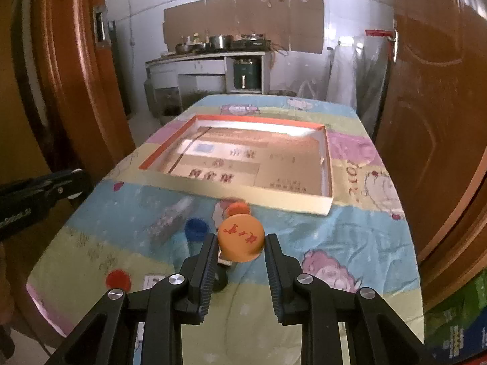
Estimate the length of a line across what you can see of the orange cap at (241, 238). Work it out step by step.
Physical size ≈ 2.9 cm
Edges: (241, 214), (241, 262)
Apparent size = 262 − 214 = 48 px
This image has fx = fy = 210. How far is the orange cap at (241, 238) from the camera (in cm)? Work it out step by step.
Depth = focal length × physical size / apparent size = 210 × 2.9 / 48 = 12.7 cm
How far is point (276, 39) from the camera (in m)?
1.69
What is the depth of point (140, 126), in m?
2.20
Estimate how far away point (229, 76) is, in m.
1.67
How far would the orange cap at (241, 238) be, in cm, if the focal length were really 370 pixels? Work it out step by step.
Depth = focal length × physical size / apparent size = 370 × 2.9 / 48 = 22.4 cm
